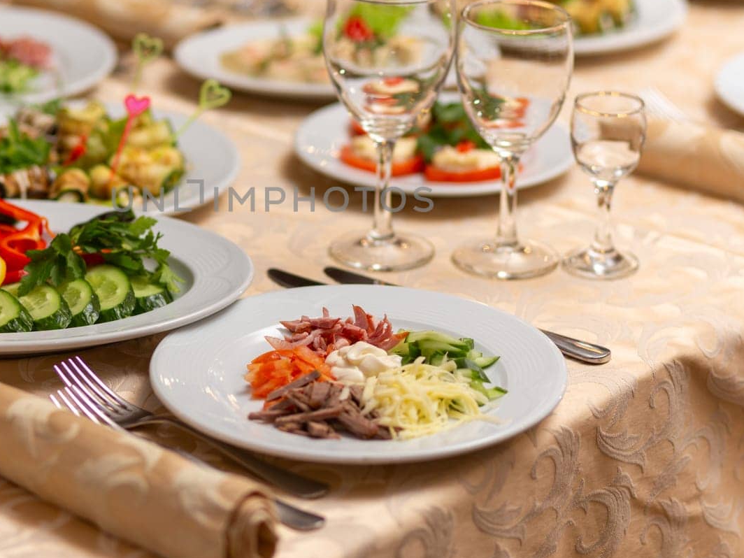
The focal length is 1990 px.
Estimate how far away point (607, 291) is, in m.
1.24
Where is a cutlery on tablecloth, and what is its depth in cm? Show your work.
Position in the image: (351, 276)
Opposite edges: (270, 270), (609, 356)
Size in pixels = √((609 − 270)² + (356 − 270)²) = 350 px
True size ≈ 20.3 cm
Distance = focal length × true size ÷ size in pixels = 1990 × 20.3 ÷ 350 = 115.4 cm
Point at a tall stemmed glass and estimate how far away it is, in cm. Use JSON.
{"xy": [387, 82], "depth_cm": 122.5}
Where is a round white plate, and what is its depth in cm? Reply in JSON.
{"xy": [180, 238], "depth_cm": 125.3}
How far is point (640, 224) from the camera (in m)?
1.34
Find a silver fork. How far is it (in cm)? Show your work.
Position in the image: (145, 417)
Opposite edges: (53, 368), (322, 496)
Size in pixels = √((322 − 53)² + (496 − 368)²) = 298 px
True size ≈ 16.0 cm
Distance = focal length × true size ÷ size in pixels = 1990 × 16.0 ÷ 298 = 106.8 cm
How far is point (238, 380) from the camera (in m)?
1.10
